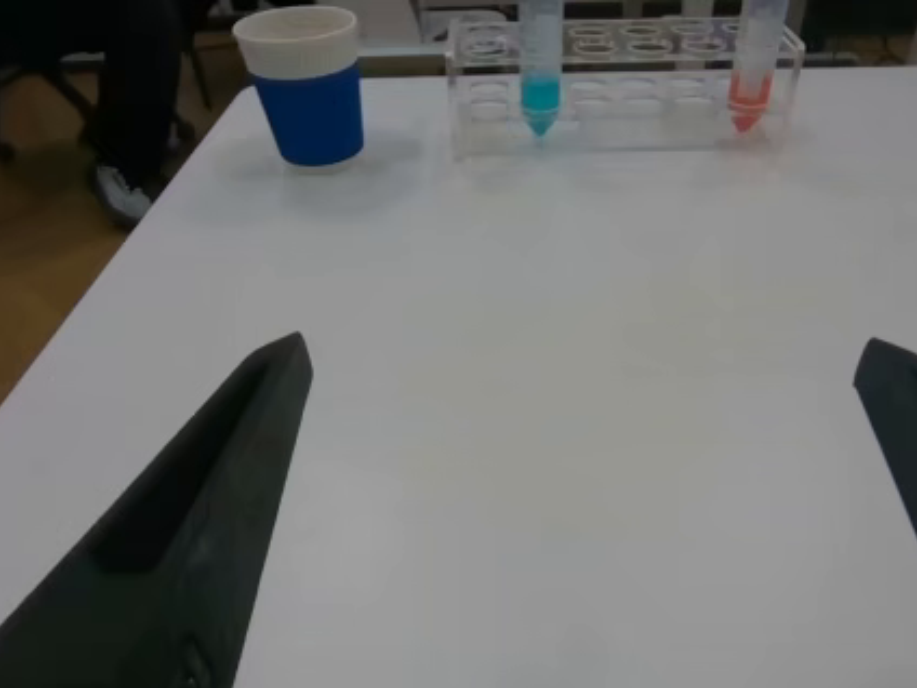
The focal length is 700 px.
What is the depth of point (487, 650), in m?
0.234
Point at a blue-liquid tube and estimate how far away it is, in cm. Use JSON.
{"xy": [543, 85], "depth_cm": 46.9}
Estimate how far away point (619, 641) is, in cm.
23.6
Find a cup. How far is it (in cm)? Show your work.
Position in the image: (297, 42)
Endpoints: (258, 91), (360, 86)
Size in the image = √((360 − 258)² + (91 − 86)²) = 102 px
True size ≈ 6.3 cm
Depth = focal length × true size / size in the image = 700 × 6.3 / 102 = 43.2 cm
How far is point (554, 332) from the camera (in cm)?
35.5
